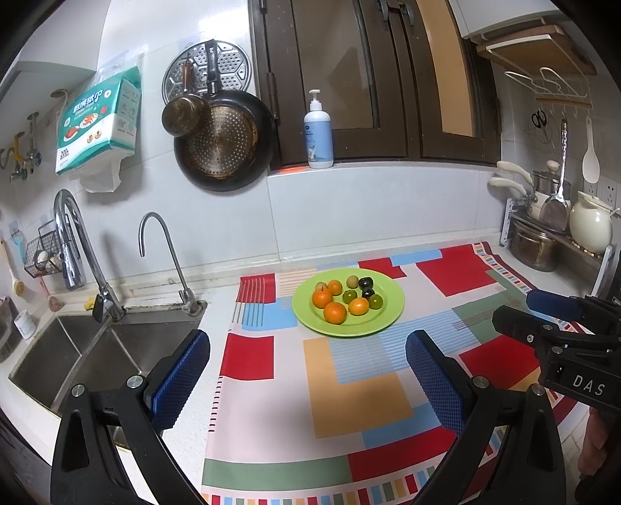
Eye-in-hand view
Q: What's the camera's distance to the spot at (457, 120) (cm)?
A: 51.0
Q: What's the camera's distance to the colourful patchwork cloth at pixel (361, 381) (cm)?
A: 30.2
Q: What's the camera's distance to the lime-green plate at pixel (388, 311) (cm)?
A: 41.1
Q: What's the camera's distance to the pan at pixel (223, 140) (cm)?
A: 40.5
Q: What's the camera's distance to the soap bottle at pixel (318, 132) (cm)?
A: 46.0
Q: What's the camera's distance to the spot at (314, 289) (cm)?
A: 50.0
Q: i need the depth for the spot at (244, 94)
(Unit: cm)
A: 37.9
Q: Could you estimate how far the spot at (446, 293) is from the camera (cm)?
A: 44.8
